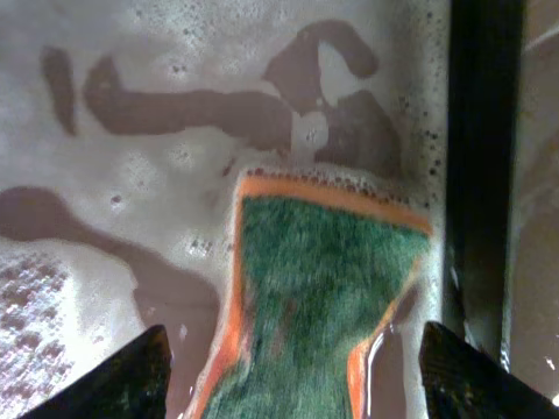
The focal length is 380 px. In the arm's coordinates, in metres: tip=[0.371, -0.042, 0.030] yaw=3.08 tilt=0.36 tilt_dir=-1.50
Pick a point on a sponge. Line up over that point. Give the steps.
Sponge: pixel (332, 244)
Going straight down, the gripper lands at: (297, 324)
Gap right in the image ≈ 0.010 m
Gap up in the image ≈ 0.023 m
Image right, in the arm's axes = (cos(yaw), sin(yaw)) = (cos(3.08), sin(3.08)) = (-0.998, 0.062)
Image up, in the arm's axes = (-sin(yaw), cos(yaw)) = (-0.062, -0.998)
Move = gap right × image right + gap up × image up = 0.010 × (-0.998, 0.062) + 0.023 × (-0.062, -0.998) = (-0.011, -0.022) m
New position = tip + move = (0.371, -0.042) + (-0.011, -0.022) = (0.360, -0.064) m
Length of the move = √((-0.011)² + (-0.022)²) = 0.025 m
Lined up already (within 0.02 m)? 0.025 ≥ 0.02, so no
